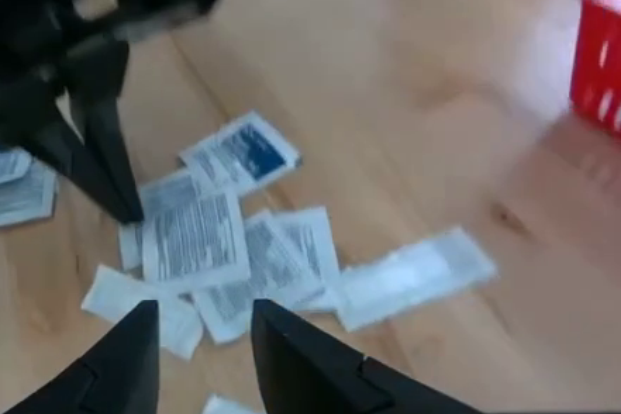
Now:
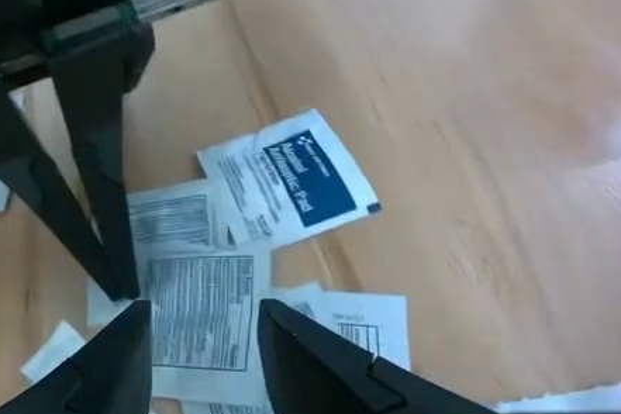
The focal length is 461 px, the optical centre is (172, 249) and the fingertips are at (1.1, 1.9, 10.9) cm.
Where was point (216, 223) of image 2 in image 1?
[199, 189]
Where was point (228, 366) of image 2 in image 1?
[223, 262]
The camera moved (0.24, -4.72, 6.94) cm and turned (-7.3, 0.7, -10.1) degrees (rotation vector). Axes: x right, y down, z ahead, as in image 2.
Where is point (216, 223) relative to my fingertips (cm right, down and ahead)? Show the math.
Match in image 1: (199, 189)
Lens distortion: small
With the camera's turn undone = (199, 189) rotated by (7.3, -0.7, 10.1) degrees = (210, 134)
Disparity in y = 134 - 223 = -89 px
Pixels from centre = 134 - 249 = -115 px
Depth = (focal length × move down - pixels from centre × move ahead) / disparity = (461 × (-4.72) - (-115) × 6.94) / (-89) = (-2175.92 - (-798.1)) / (-89) = -1377.82 / (-89) = 15.5 cm
Right of the camera = (x - centre x) × depth / focal length = (216 - 172) × 15.5 / 461 = 1.5 cm
Down from the camera = (y - centre y) × depth / focal length = (223 - 249) × 15.5 / 461 = -0.9 cm
From the fingertips = (right, down, depth) - fingertips = (1.5, -0.9, 15.5) - (1.1, 1.9, 10.9) = (0.4, -2.8, 4.6) cm
Between the fingers? no
